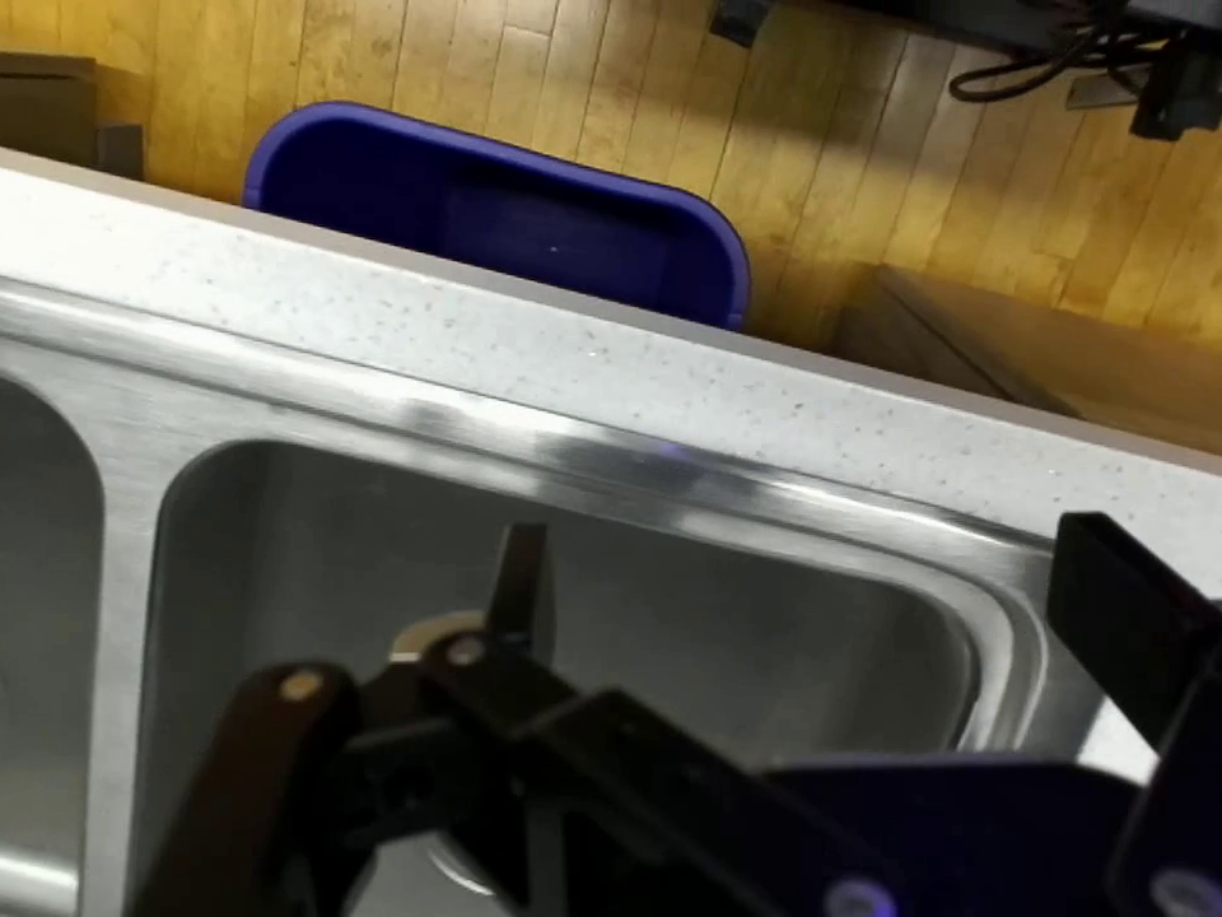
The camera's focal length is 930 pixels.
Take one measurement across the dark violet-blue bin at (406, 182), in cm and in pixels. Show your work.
Real span ≈ 37.1 cm
Opposite edges: (259, 145), (749, 269)
Span in pixels = √((749 − 259)² + (269 − 145)²) = 505 px
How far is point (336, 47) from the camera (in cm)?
112.6
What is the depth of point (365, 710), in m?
0.11
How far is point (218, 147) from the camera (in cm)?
117.2
